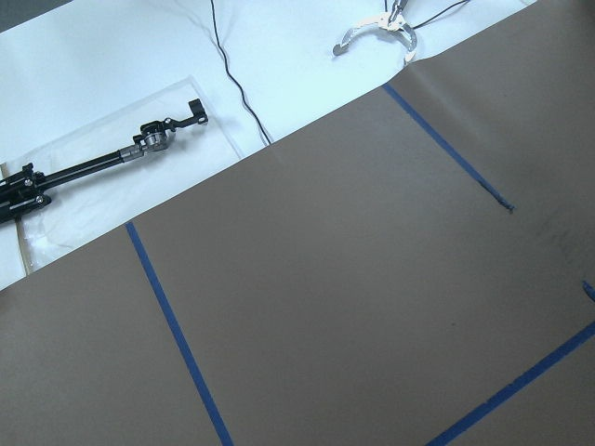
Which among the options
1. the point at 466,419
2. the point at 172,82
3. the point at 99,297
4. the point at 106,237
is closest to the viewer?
the point at 466,419

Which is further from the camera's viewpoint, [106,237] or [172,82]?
[172,82]

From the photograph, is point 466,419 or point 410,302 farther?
point 410,302

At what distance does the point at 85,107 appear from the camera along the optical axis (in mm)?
803

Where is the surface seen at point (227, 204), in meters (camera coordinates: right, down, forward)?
(-0.091, -0.027, 0.555)

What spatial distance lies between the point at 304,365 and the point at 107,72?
0.70m

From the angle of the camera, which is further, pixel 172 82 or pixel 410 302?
pixel 172 82

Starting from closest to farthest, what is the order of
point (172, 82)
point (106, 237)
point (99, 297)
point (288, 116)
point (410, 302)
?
1. point (410, 302)
2. point (99, 297)
3. point (106, 237)
4. point (288, 116)
5. point (172, 82)

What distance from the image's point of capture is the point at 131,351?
0.48 meters

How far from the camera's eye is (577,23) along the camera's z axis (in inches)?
25.31

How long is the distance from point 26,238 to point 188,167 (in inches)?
10.83

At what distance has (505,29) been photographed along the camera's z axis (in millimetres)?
651

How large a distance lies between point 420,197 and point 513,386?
0.755 feet

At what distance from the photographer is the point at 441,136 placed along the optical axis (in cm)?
57.2

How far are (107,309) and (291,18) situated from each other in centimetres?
66.2

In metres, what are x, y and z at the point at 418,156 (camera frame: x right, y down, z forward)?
(0.157, -0.090, 0.561)

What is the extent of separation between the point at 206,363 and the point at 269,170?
254 mm

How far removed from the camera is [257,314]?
0.48 meters

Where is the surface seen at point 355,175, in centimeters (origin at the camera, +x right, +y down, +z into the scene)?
(7.4, -6.5, 55.8)

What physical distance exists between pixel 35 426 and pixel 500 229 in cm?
55.4

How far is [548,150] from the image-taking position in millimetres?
547

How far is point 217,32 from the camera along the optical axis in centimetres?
86.7

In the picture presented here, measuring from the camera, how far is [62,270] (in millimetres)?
533
